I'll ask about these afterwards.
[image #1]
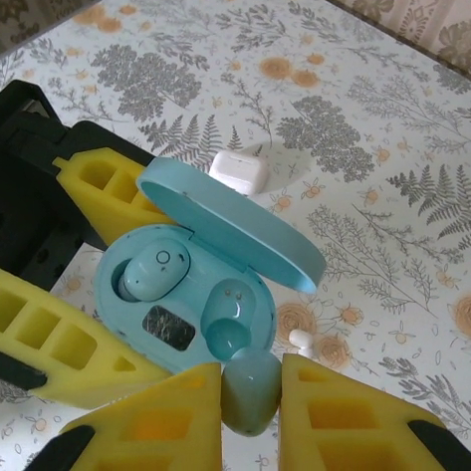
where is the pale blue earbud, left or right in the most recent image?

left

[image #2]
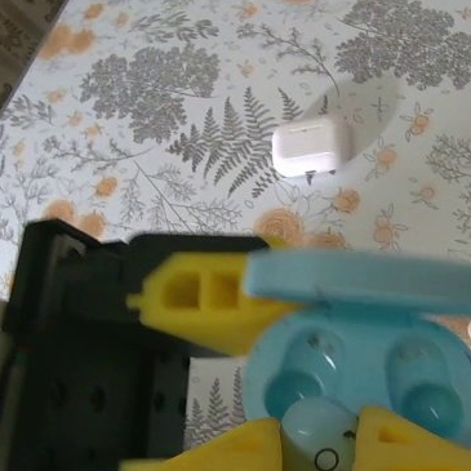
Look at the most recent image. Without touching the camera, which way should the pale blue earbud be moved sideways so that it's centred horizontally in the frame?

left

